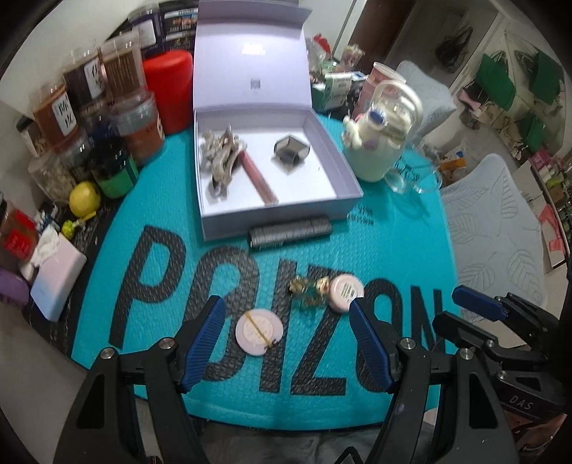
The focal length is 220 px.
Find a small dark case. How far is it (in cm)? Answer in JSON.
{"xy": [290, 151], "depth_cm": 33.4}
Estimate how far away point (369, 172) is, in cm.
35.6
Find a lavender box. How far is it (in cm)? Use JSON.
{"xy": [282, 217], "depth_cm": 28.4}
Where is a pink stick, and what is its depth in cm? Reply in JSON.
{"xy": [258, 176], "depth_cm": 31.9}
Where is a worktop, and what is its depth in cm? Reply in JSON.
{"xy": [411, 250], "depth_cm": 34.9}
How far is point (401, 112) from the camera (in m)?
0.266
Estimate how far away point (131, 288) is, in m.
0.224
